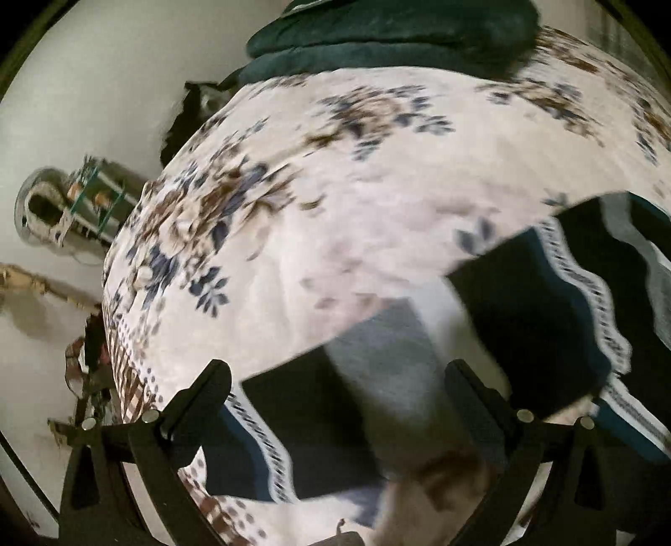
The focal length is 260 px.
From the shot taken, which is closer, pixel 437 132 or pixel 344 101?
pixel 437 132

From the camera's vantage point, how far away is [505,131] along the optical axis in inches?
9.78

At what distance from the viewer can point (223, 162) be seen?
0.393 meters

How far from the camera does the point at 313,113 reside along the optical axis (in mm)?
368

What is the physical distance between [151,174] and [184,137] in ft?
1.139

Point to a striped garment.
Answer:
(524,318)

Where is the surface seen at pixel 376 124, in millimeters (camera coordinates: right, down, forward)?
(52, -228, 312)

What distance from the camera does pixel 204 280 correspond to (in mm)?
279

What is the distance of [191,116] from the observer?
3.595ft

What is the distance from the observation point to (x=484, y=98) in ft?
0.923

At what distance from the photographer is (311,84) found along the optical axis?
1.434 ft

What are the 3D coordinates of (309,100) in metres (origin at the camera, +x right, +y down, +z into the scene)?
(-0.059, -0.356, 0.399)

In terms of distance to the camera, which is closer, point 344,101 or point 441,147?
point 441,147

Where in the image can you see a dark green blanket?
(399, 33)

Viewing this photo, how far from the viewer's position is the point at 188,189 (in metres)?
0.405

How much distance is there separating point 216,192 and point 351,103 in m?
0.265

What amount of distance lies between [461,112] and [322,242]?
28.7 centimetres

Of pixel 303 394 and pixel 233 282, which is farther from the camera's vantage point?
pixel 233 282

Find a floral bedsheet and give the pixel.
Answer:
(335, 189)

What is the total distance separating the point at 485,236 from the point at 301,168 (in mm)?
239
